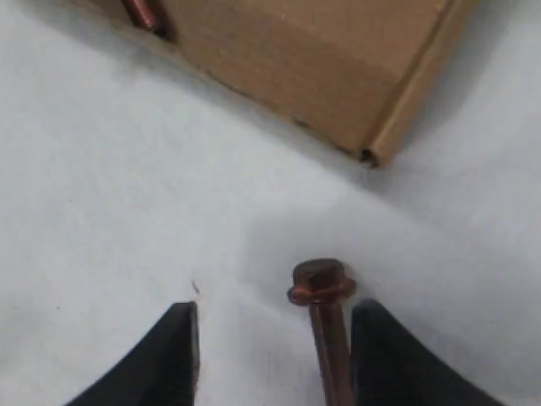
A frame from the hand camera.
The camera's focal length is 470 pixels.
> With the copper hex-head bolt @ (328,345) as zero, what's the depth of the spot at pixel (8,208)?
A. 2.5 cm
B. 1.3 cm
A
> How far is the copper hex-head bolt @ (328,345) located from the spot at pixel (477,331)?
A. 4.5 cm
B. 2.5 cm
A
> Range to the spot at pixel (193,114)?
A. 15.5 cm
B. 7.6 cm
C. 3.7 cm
A
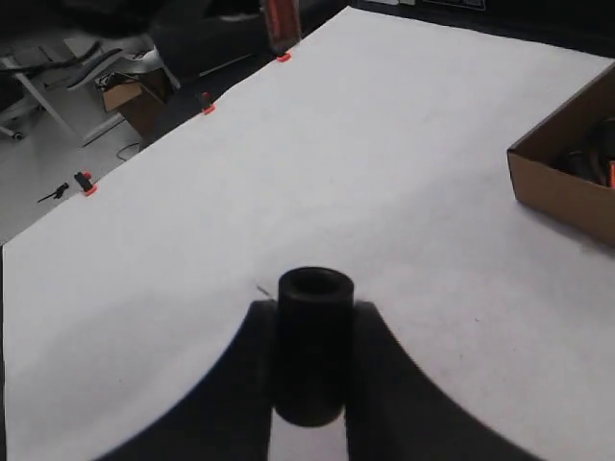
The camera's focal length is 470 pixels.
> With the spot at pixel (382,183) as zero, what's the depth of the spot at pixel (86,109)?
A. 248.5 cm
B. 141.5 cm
A
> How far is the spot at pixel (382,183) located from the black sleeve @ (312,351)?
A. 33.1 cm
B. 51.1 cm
A
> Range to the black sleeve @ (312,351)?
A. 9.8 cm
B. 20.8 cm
A
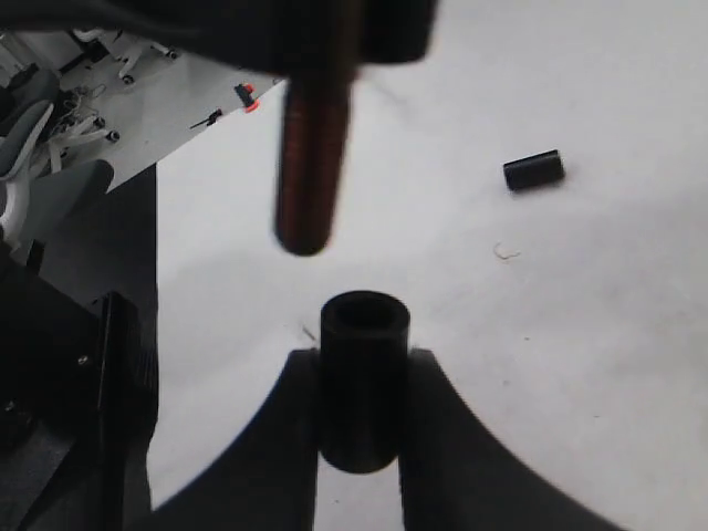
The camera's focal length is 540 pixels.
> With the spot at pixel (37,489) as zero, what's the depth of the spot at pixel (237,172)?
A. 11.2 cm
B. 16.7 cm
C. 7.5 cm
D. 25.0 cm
B
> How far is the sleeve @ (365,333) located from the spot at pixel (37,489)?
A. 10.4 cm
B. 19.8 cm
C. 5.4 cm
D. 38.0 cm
D
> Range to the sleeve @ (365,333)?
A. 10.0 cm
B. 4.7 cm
A
